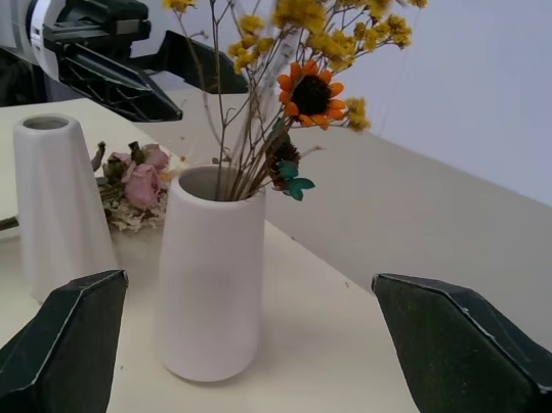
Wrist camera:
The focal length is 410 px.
Prompt: Is the wider vase at (211, 253) more than 100 mm in width? (yes/no)
Response: No

Prompt: Could you estimate how far the wider vase at (211, 253) is from the camera (mm)?
Response: 228

